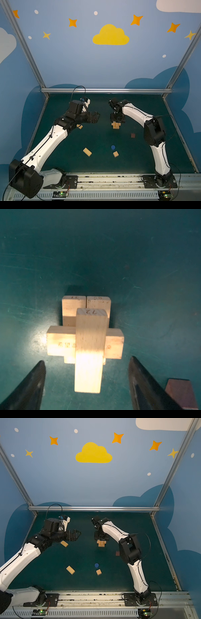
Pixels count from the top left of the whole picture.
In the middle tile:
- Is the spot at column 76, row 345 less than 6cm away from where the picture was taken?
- No
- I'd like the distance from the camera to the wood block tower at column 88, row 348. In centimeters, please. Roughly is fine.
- 10cm
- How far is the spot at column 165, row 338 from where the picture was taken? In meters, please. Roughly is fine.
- 0.16m
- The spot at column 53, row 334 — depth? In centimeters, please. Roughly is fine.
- 10cm
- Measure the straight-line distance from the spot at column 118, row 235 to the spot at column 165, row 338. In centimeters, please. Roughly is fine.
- 13cm
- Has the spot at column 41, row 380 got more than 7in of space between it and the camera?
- No
